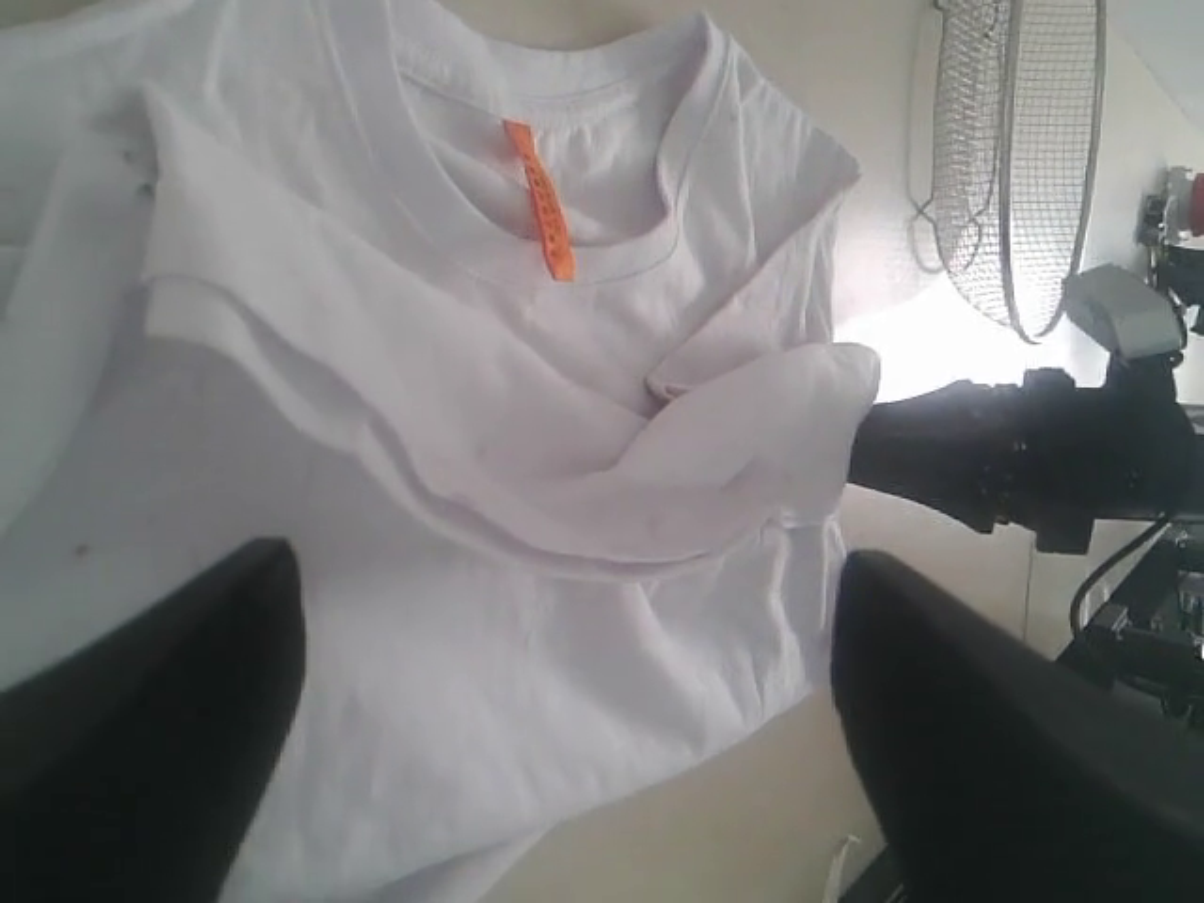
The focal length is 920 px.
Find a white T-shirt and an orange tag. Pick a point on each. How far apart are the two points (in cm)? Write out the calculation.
White T-shirt: at (420, 409), depth ≈ 28.8 cm
Orange tag: at (554, 230), depth ≈ 30.8 cm
Offset across the image ≈ 7.2 cm
Depth offset = 30.8 - 28.8 = 2.0 cm
Straight-line distance = √(offset across the image² + depth offset²) = √(7.2² + 2.0²) = 7.5 cm
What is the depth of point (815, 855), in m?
0.57
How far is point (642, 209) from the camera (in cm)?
36.3
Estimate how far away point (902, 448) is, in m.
0.39
